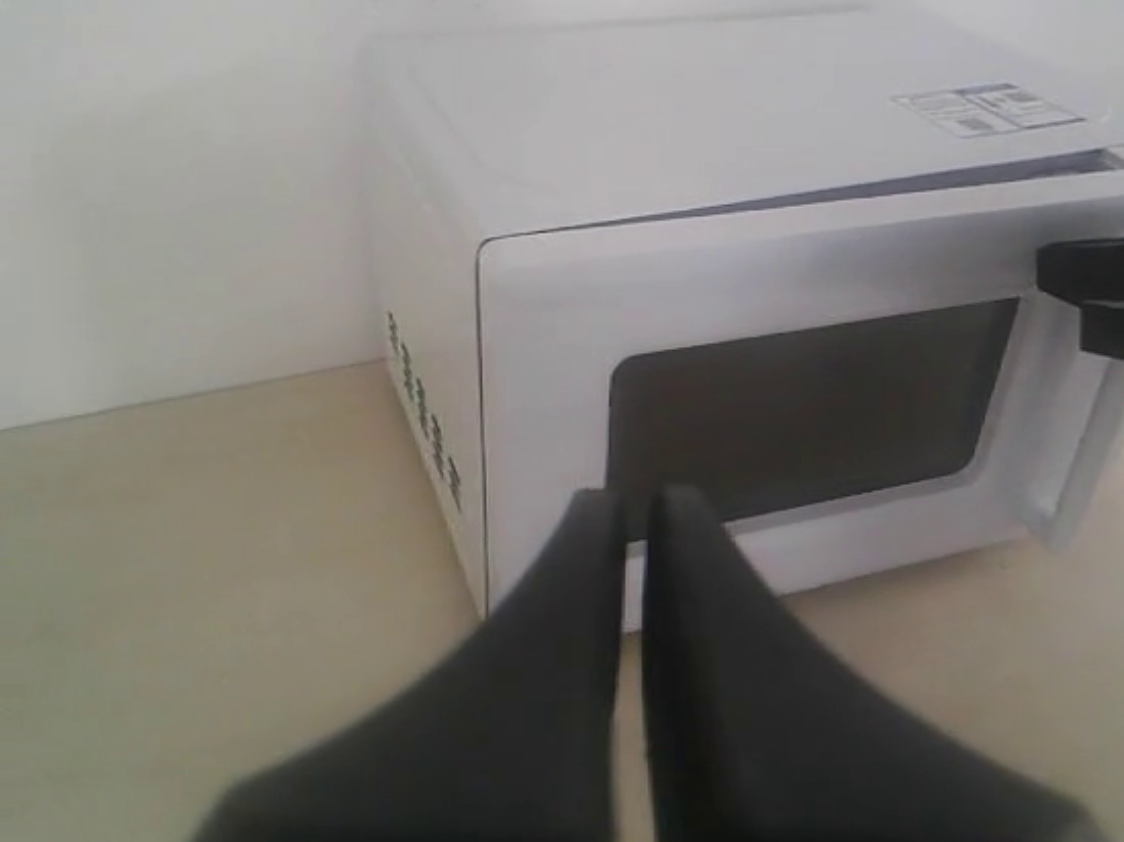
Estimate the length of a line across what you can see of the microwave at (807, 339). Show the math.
Actual span ~ 38.1 cm
Edges: (786, 17), (824, 584)
Apparent span = sqrt((824 - 786)**2 + (584 - 17)**2) = 568 px
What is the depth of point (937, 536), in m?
0.619
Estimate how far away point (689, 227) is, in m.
0.438
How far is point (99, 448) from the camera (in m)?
0.672
